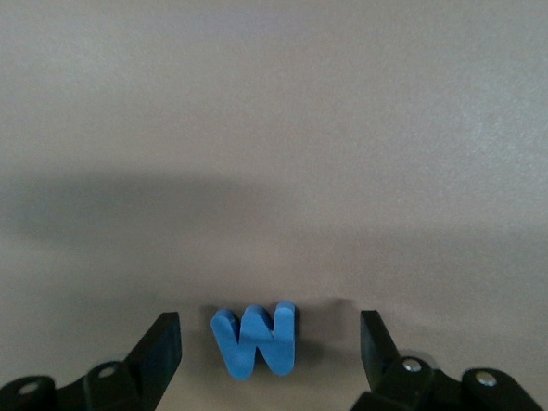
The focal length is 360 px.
Operator: how far to strafe and how far to raise or lower to aim at the blue letter
Robot: right 0.002 m, down 0.008 m
